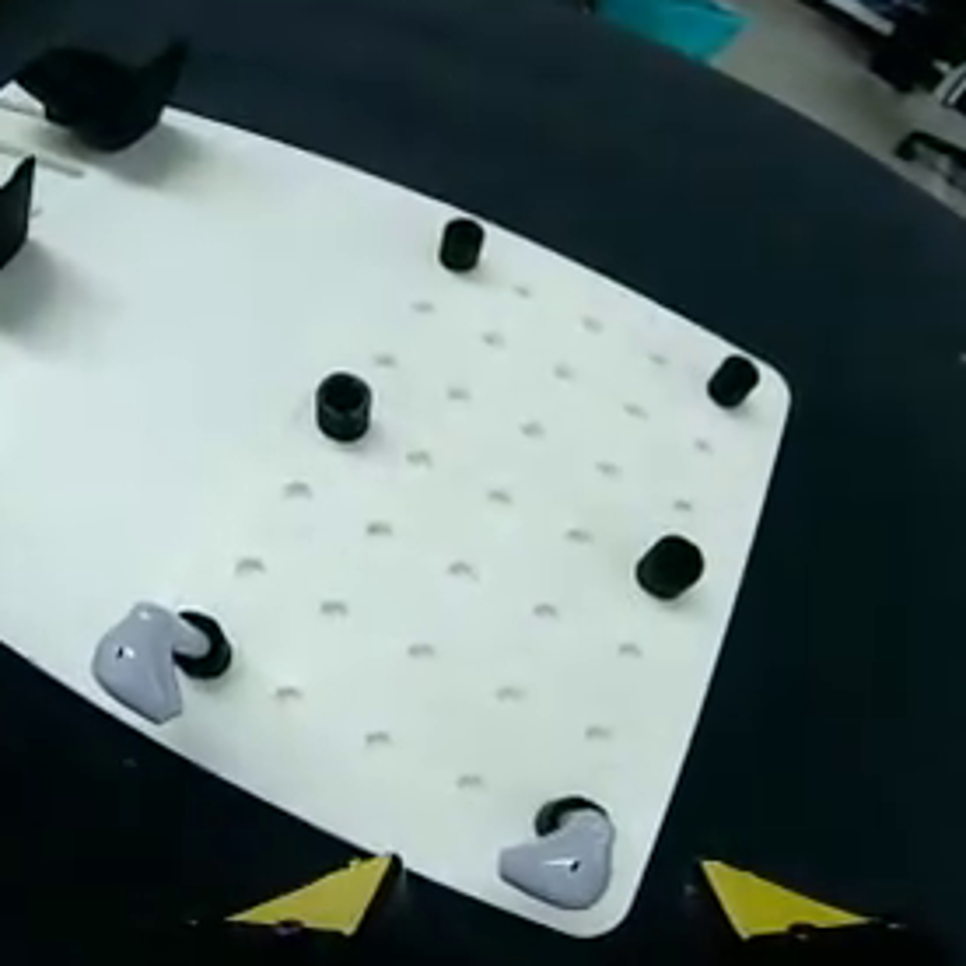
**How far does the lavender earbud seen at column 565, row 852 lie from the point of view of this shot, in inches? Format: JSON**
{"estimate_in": 4.4}

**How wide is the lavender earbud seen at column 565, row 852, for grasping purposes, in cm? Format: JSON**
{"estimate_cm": 1.8}

